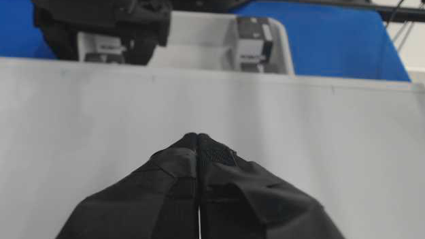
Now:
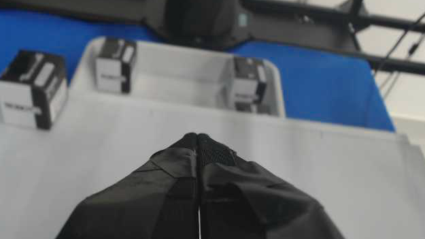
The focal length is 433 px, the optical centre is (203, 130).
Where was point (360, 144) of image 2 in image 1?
[374, 97]
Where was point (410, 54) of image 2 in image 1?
[423, 2]
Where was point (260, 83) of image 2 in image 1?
[266, 42]
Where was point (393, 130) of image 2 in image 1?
[409, 80]
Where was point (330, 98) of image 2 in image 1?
[341, 53]
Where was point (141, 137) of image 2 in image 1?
[144, 106]
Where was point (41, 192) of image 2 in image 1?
[45, 168]
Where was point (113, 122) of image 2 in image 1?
[114, 92]
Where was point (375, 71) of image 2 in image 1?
[387, 22]
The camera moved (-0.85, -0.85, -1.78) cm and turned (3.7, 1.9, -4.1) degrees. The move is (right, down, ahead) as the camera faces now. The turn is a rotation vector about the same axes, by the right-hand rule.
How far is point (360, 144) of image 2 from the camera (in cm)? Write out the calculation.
Same point in image 1: (374, 97)
Lens distortion: small
Corrected for the turn = (374, 97) rotated by (-3.7, -1.9, 4.1) degrees = (358, 137)
Shift in y = 137 − 144 = -7 px, too small to triangulate
Depth by eye ≈ 49.8 cm
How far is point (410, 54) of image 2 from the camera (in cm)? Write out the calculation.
Same point in image 1: (423, 2)
Lens distortion: small
Corrected for the turn = (423, 2) rotated by (-3.7, -1.9, 4.1) degrees = (409, 49)
Shift in y = 49 − 54 = -5 px, too small to triangulate
Depth by eye ≈ 91.1 cm
